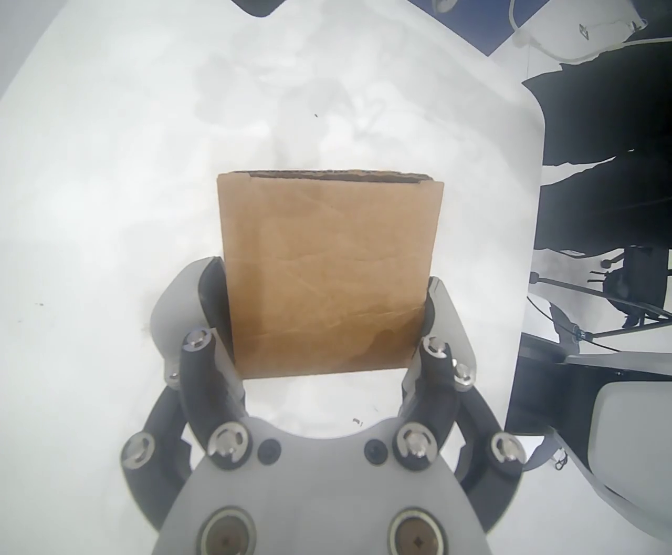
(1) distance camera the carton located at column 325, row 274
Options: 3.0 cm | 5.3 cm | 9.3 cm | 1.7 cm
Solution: 9.3 cm
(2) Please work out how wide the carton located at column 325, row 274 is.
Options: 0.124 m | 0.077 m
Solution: 0.077 m
